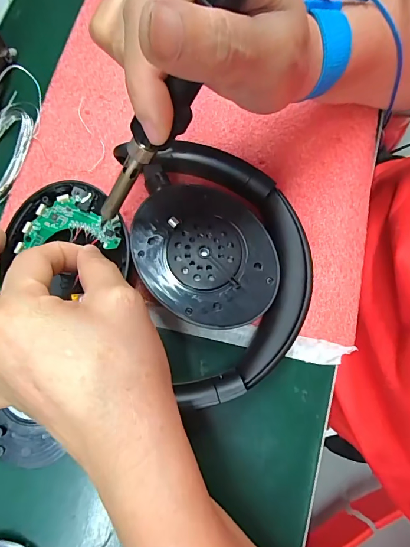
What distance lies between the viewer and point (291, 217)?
219mm

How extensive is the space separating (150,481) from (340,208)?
0.20 m

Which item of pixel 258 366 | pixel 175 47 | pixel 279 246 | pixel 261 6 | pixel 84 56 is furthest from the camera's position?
pixel 84 56

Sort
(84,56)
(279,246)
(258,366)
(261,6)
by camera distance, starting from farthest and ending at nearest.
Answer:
(84,56), (279,246), (258,366), (261,6)

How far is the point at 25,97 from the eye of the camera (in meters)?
0.26

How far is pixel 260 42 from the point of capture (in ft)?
0.41

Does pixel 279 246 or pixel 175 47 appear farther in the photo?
pixel 279 246

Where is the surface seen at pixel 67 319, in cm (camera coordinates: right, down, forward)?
(-5.4, 1.8, 14.5)

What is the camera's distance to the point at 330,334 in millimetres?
228

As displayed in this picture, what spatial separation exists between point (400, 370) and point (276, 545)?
0.12 meters

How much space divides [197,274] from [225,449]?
108 millimetres

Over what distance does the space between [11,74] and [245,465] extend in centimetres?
30.3

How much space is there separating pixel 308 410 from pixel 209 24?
0.20 m

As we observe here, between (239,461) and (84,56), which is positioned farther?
(84,56)

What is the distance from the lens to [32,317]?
141 mm

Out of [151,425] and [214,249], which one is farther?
[214,249]

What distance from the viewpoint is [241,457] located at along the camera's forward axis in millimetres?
222

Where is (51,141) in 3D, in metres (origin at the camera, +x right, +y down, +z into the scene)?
(-0.106, -0.090, 0.253)

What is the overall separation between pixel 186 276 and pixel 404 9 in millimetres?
189

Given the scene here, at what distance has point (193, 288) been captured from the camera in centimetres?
20.4

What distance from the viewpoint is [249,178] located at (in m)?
0.23

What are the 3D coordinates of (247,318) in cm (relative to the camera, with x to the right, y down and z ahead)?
(2.3, 2.5, 20.2)

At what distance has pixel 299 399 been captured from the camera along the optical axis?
225mm
